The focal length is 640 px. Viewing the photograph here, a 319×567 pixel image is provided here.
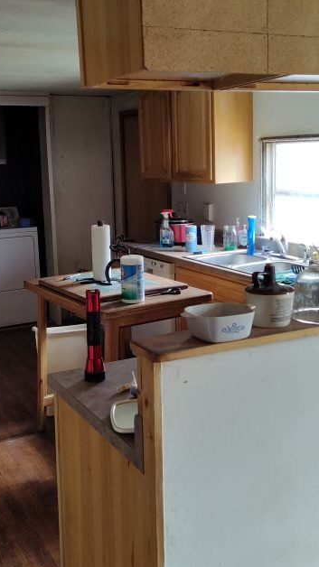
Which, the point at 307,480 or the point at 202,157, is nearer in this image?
the point at 307,480

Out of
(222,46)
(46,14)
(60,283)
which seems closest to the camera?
(222,46)

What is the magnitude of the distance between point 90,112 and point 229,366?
5313mm

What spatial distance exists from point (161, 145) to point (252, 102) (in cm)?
83

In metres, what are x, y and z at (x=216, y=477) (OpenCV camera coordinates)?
(0.14, 0.46, 1.55)

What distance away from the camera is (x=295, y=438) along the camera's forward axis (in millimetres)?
1657

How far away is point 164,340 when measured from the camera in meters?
1.50

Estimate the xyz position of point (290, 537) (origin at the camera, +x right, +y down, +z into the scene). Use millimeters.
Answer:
(343, 665, 1699)

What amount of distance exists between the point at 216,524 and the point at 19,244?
4956 mm

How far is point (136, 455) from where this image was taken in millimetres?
1523

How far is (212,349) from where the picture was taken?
1.46 m

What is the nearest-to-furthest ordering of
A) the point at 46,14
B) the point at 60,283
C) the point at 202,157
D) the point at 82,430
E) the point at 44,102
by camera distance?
the point at 82,430 → the point at 46,14 → the point at 60,283 → the point at 202,157 → the point at 44,102

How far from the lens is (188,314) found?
154 cm

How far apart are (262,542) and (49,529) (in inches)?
59.5

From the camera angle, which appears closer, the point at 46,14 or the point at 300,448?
the point at 300,448

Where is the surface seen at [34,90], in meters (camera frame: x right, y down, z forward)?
(-1.17, -1.80, 5.90)

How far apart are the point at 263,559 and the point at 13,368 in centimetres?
370

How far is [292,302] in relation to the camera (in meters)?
1.62

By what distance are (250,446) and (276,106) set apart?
3138mm

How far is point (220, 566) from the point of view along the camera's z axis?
159 cm

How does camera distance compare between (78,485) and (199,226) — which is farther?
(199,226)

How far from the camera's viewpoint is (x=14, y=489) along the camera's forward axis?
322 cm

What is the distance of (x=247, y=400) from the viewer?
1.55m
